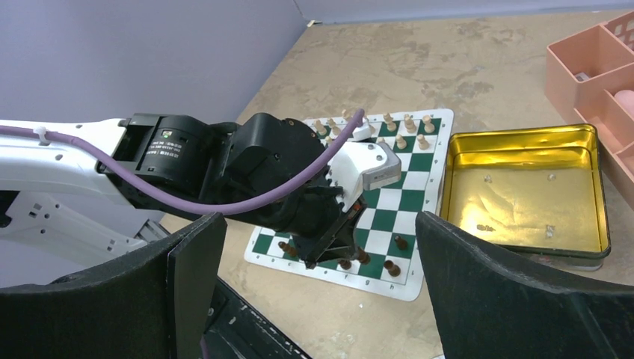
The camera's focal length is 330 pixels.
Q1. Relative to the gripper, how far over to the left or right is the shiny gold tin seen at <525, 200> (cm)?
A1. I'd say 27.0 cm right.

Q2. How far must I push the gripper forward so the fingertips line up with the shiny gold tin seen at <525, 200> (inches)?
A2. That'd be 6.7 in.

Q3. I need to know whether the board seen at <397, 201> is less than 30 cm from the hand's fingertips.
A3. No

